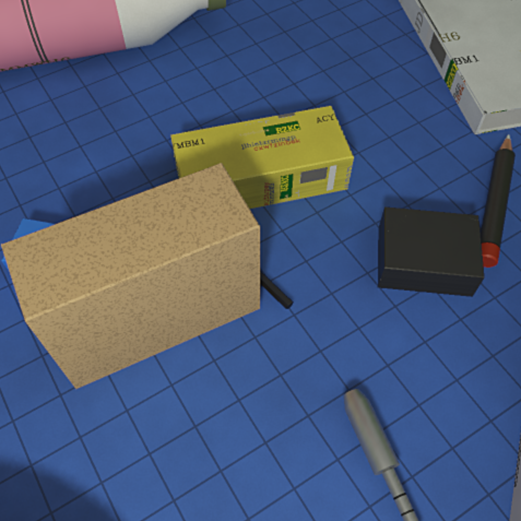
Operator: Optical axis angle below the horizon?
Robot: 58 degrees
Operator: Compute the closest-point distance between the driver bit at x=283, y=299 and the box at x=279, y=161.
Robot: 4.4 cm
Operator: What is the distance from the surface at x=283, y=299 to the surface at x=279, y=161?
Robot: 8.2 cm
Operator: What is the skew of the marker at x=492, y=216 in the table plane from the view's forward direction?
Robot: 19 degrees
